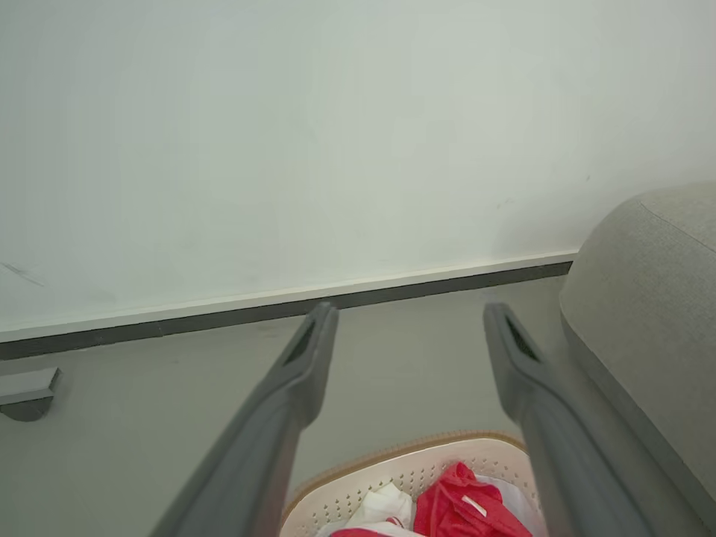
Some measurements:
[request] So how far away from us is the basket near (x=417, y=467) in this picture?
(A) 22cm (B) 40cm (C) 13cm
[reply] B
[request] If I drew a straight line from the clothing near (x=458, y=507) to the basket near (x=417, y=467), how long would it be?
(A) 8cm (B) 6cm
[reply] B
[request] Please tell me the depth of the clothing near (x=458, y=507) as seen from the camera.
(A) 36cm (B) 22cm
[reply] A
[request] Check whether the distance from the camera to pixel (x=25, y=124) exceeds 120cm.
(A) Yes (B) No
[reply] B
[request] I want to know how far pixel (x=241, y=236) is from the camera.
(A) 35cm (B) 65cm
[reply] B
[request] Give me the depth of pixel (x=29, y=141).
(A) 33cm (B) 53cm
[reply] B
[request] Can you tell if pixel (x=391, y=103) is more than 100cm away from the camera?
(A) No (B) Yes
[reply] A
